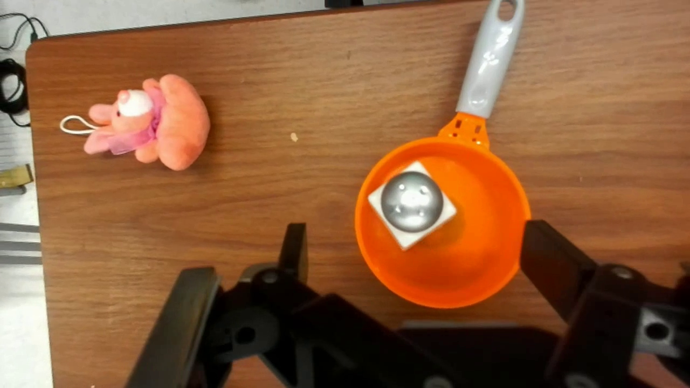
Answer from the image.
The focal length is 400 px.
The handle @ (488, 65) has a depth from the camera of 0.20 m.
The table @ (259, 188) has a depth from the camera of 0.25 m.
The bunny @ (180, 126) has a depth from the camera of 0.23 m.
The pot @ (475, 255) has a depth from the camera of 0.22 m.
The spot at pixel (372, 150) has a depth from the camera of 0.24 m.
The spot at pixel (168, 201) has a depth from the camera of 0.26 m.
